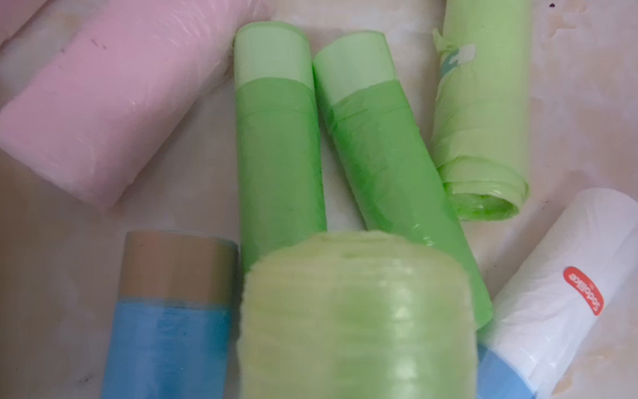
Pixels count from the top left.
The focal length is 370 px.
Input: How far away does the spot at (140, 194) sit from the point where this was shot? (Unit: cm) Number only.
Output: 19.6
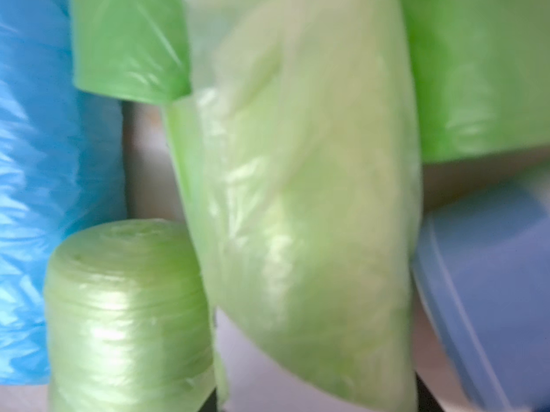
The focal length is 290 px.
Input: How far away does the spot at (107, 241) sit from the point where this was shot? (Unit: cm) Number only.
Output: 9.2
